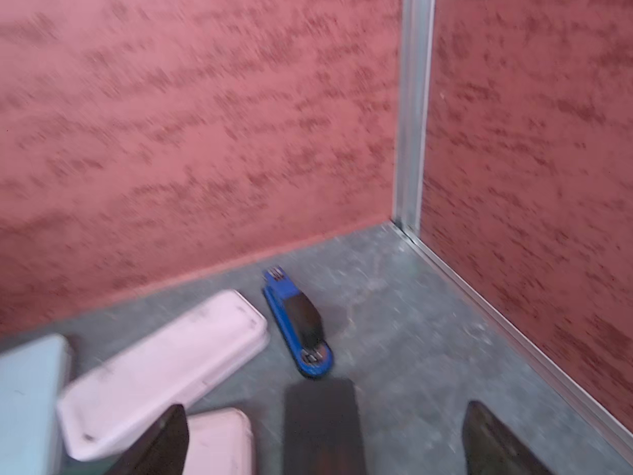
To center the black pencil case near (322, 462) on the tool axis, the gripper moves 0.1 cm to the right and 18.9 cm down.
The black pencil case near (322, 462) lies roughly 21.7 cm from the fingertips.
